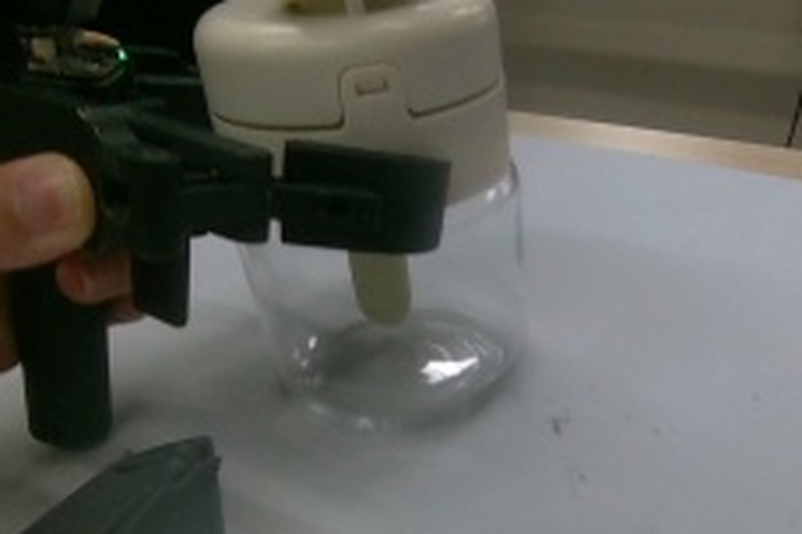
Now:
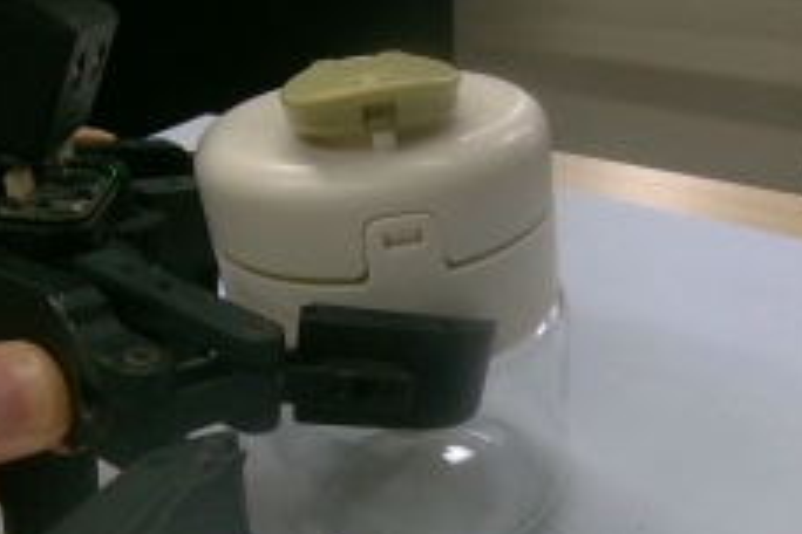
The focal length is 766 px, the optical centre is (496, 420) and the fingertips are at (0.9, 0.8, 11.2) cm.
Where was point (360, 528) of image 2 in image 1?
[344, 392]
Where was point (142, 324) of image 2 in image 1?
[153, 141]
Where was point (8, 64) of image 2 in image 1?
out of view
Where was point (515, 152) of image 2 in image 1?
[465, 24]
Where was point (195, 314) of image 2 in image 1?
[196, 139]
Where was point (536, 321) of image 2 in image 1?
[487, 183]
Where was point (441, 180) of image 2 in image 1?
[403, 40]
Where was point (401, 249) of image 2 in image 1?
[371, 97]
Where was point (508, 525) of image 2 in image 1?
[471, 383]
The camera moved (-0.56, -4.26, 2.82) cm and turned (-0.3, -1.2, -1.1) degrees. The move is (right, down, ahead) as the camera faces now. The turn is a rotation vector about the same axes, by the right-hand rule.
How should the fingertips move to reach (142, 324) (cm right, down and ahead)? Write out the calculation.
In image 1: (153, 141)
Lens distortion: small
Without the rotation = (153, 141) rotated by (0.3, 1.2, 1.1) degrees = (177, 133)
Disparity in y = 133 - 324 = -191 px
Pixels from centre = 133 - 420 = -287 px
Depth = (focal length * move down - pixels from centre * move ahead) / disparity = (766 * (-4.26) - (-287) * 2.82) / (-191) = (-3263.16 - (-809.34)) / (-191) = -2453.82 / (-191) = 12.8 cm
Right of the camera = (x - centre x) * depth / focal length = (142 - 496) * 12.8 / 766 = -5.9 cm
Down from the camera = (y - centre y) * depth / focal length = (324 - 420) * 12.8 / 766 = -1.6 cm
From the fingertips = (right, down, depth) - fingertips = (-5.9, -1.6, 12.8) - (0.9, 0.8, 11.2) = (-6.8, -2.4, 1.6) cm
If I closed now, would that point be between the fingertips? no
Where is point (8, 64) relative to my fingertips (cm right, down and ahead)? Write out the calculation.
In image 1: out of view, so can't triangulate
Depth by eye: about 12.8 cm
Right of the camera = (x - centre x) * depth / focal length = (8 - 496) * 12.8 / 766 = -8.2 cm
Down from the camera = (y - centre y) * depth / focal length = (64 - 420) * 12.8 / 766 = -5.9 cm
From the fingertips = (right, down, depth) - fingertips = (-8.2, -5.9, 12.8) - (0.9, 0.8, 11.2) = (-9.1, -6.7, 1.6) cm
If I closed now, would that point be between the fingertips? no
